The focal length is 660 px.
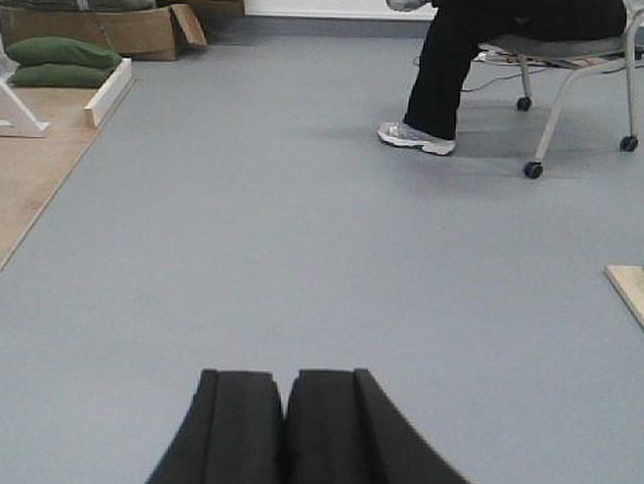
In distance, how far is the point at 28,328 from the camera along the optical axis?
152.4 centimetres

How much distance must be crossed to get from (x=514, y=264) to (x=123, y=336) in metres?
1.061

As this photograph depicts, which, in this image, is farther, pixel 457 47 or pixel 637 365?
pixel 457 47

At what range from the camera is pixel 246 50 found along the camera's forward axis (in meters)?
3.562

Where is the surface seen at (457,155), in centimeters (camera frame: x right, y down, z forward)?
(49.8, -32.0, 249.6)

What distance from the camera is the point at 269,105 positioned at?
286.6 centimetres

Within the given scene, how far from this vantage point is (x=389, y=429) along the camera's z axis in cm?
11.6

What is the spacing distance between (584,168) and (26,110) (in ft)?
6.629

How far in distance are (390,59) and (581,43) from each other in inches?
55.77

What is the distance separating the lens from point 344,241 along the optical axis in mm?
1936

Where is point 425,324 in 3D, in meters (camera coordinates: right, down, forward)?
(0.247, 0.200, 1.621)

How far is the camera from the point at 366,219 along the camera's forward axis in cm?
205.0

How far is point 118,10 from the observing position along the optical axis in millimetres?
3198

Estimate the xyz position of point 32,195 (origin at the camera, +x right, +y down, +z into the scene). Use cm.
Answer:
(-90.8, -14.6, 205.6)

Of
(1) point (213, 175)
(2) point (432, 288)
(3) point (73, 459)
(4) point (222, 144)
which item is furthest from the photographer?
(4) point (222, 144)

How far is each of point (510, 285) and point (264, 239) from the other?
68.3 centimetres

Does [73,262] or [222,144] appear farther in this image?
[222,144]

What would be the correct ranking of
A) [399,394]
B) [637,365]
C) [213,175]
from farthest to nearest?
[213,175], [637,365], [399,394]

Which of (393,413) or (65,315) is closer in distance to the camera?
(393,413)

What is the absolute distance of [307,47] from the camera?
3.652m

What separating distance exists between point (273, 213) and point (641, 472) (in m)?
1.188

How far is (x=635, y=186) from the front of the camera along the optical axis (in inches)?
92.08

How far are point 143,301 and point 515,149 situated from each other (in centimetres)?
157.6
